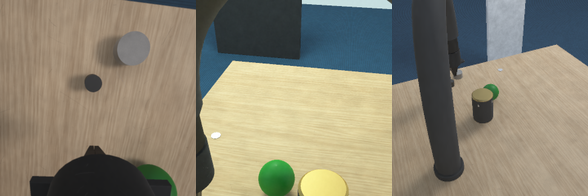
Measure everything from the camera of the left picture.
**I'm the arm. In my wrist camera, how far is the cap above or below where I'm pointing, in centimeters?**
Up: 6.3 centimetres

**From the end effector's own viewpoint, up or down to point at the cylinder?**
Up

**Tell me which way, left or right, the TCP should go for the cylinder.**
Right

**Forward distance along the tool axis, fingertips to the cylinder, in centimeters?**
6.2 centimetres

